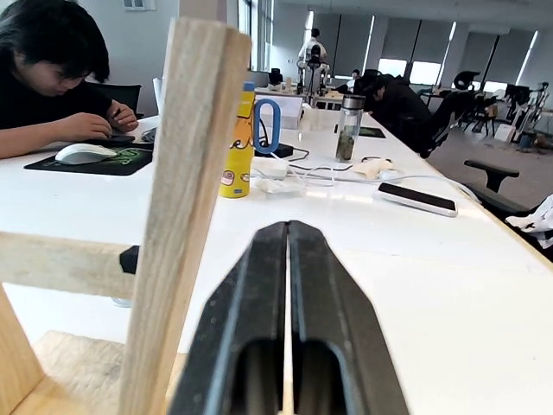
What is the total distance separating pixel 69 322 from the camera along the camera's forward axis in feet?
0.79

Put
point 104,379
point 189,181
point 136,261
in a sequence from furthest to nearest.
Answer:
point 104,379, point 136,261, point 189,181

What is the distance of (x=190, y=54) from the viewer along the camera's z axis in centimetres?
7.8

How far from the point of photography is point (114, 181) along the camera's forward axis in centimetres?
53.9

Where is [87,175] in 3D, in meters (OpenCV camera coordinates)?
(-0.406, -0.094, 0.555)

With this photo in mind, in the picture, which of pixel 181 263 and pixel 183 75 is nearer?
pixel 183 75

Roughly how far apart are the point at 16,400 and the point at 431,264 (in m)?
0.44

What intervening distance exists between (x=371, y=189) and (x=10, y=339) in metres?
0.62

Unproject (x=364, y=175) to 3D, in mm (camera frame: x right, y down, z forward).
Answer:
(222, -118, 691)

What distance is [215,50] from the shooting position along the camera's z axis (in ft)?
0.25

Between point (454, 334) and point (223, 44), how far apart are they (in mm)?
323

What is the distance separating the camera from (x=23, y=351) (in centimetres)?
16.0

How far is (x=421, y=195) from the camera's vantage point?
577mm

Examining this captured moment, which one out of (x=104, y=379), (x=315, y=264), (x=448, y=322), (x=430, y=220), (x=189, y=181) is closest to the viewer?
(x=315, y=264)

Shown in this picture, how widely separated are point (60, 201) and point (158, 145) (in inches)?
19.12

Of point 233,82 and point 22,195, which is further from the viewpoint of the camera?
point 22,195

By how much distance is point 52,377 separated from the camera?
0.577 feet

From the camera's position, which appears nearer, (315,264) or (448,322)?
(315,264)

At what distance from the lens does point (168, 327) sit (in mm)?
116

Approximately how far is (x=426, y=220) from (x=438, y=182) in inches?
10.00

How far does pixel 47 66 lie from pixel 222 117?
892 millimetres

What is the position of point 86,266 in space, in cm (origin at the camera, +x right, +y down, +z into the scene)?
(-8.9, 2.1, 12.0)

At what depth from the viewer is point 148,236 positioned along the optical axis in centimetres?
10.0
